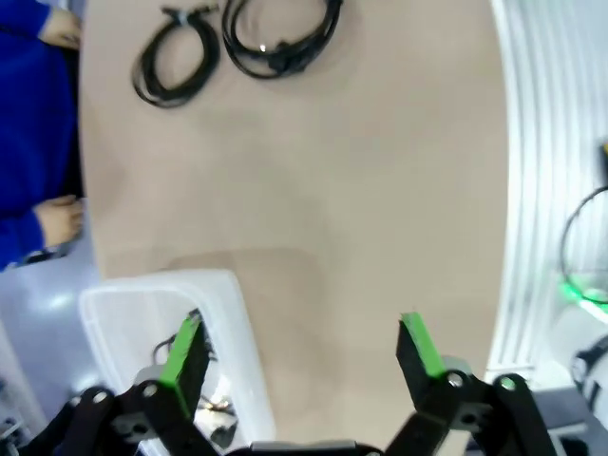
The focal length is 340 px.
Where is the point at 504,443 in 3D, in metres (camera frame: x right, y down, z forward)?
(0.059, 0.061, 0.075)

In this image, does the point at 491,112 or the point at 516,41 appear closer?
the point at 491,112

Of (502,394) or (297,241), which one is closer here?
(502,394)

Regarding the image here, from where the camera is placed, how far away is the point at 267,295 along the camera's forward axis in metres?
0.44

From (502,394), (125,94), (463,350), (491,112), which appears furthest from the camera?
(125,94)

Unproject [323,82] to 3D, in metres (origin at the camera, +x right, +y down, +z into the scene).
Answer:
(0.024, -0.172, 0.362)

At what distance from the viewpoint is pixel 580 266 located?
458 mm

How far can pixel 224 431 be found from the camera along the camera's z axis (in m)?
0.47

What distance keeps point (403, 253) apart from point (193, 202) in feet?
0.89

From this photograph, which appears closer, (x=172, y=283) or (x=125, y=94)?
(x=172, y=283)

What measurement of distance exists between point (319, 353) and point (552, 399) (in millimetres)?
1550

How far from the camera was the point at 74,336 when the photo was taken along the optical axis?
189.2 cm

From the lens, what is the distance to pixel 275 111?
1.252 ft

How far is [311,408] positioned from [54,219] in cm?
58.4

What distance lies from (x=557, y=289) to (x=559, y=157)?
0.23 meters

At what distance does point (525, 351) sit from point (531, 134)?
0.39m

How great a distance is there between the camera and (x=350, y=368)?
435mm

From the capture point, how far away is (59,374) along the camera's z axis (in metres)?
2.09

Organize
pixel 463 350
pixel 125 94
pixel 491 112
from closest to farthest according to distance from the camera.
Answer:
pixel 491 112 < pixel 463 350 < pixel 125 94

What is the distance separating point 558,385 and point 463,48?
61.6cm

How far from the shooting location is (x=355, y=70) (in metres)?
0.35

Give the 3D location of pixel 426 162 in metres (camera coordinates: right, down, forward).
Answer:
(0.136, -0.079, 0.356)

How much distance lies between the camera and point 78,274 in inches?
68.22
